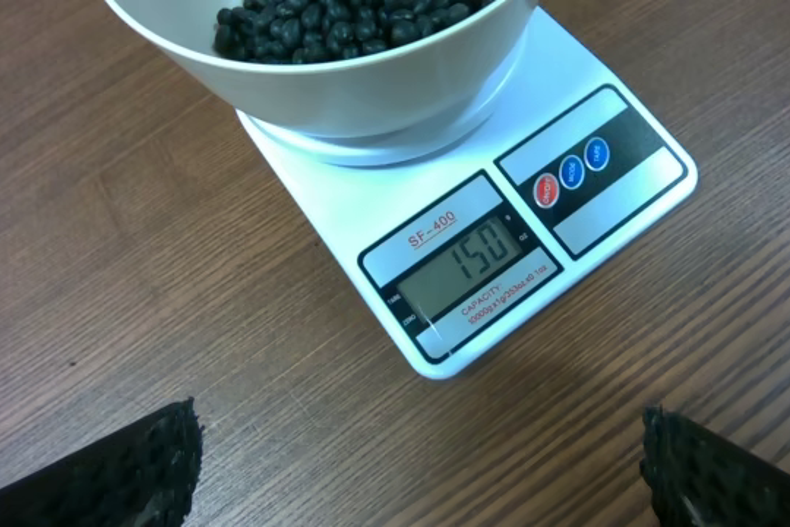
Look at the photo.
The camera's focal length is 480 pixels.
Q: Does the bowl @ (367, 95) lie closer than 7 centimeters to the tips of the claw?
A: No.
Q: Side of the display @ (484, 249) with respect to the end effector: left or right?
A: Easy: right.
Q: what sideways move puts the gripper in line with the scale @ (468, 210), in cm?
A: Should be 1.5 centimeters to the right.
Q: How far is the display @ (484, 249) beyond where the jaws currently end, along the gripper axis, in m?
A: That'd be 0.110 meters.
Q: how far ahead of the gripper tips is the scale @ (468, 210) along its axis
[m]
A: Still 0.121 meters.
